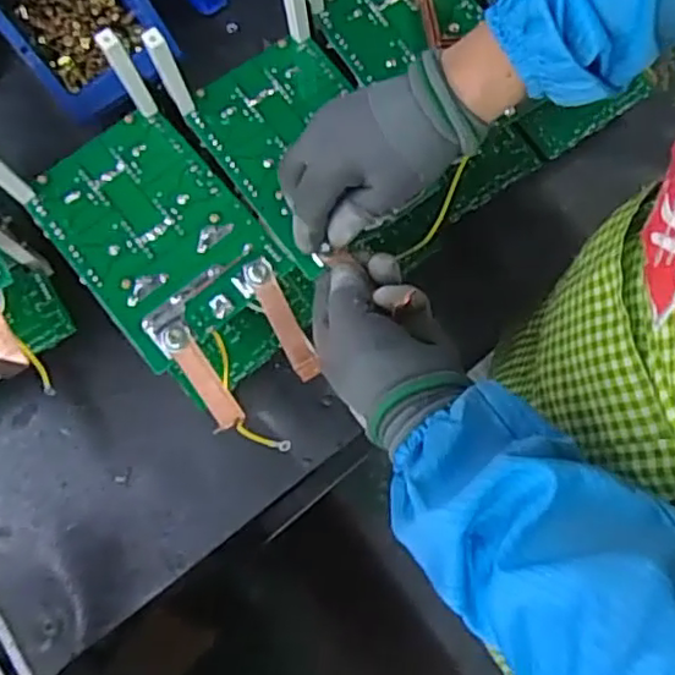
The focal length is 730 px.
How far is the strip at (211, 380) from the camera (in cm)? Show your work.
Edges: (181, 348), (236, 427)
Actual span ≈ 6.1 cm
Apparent span = √((236 - 181)² + (427 - 348)²) = 96 px
Depth = focal length · actual span / apparent span = 730 · 6.1 / 96 = 46.4 cm
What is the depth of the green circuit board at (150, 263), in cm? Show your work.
Edges: (81, 147), (260, 366)
Actual span ≈ 19.2 cm
Apparent span = √((260 - 81)² + (366 - 147)²) = 283 px
Depth = focal length · actual span / apparent span = 730 · 19.2 / 283 = 49.5 cm
